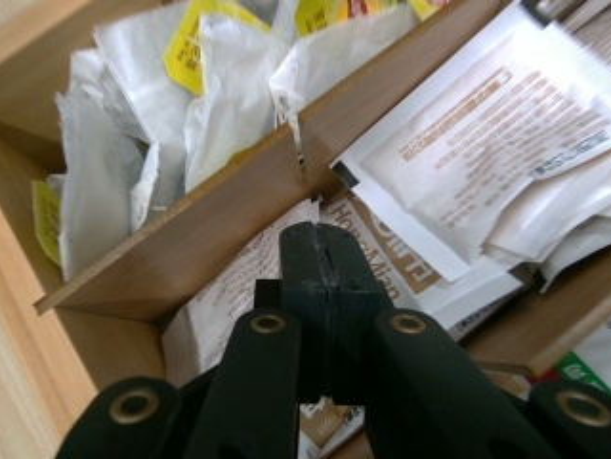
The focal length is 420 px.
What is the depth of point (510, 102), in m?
0.110
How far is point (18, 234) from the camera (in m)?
0.100
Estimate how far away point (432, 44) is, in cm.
10.7
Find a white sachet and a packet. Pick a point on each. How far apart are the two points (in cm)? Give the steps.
White sachet: at (230, 119), depth ≈ 11.5 cm
Packet: at (522, 109), depth ≈ 10.8 cm
Difference across the image ≈ 7.7 cm
Depth difference = 11.5 − 10.8 = 0.7 cm
Straight-line distance = √(difference across the image² + depth difference²) = √(7.7² + 0.7²) = 7.7 cm
